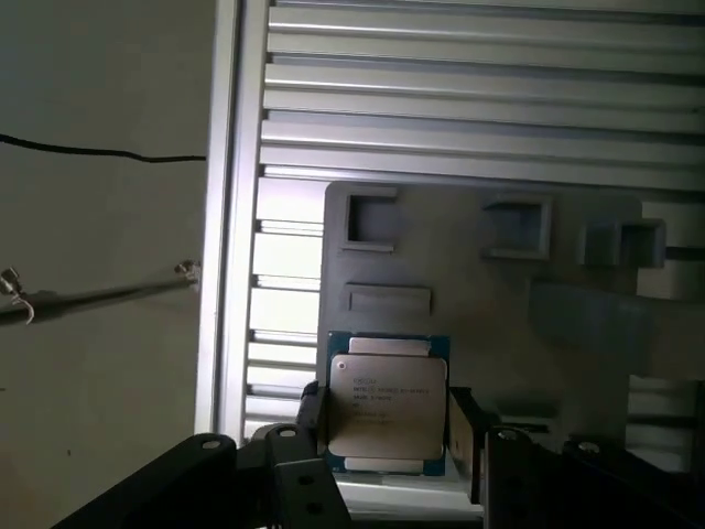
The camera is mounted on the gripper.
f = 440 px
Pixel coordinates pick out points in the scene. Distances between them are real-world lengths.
distance from the spot at 392,117 to the spot at 420,309? Round it. 0.13 m
Is the separation between the spot at 392,117 and the camera under 0.19 m? Write 1 for yes and 0 for no. 0
Determine whether the spot at 262,289 is positioned at a distance of less than 0.76 m from the camera. Write 1 for yes and 0 for no. 1
Depth estimate for the spot at 98,425, please. Round it. 1.17 m
Depth of the spot at 419,42 from the viewer? Round it. 0.30 m
camera to the spot at 420,309 distance pls
Round it. 0.29 m
Camera-to-spot at 258,255 range? Round it. 0.31 m
